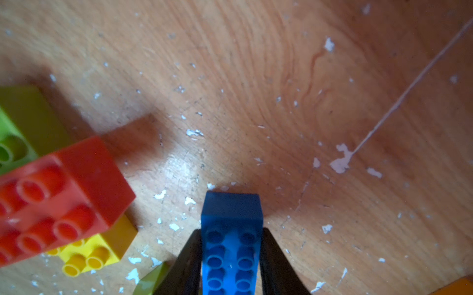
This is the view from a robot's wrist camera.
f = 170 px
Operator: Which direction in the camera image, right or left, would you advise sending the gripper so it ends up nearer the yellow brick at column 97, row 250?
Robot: left
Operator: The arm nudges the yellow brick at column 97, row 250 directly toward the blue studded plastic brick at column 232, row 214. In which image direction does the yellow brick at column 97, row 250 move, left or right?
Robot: right
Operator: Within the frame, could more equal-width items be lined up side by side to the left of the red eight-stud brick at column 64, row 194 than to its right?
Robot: no
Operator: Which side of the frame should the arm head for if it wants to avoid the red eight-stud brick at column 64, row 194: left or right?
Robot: right
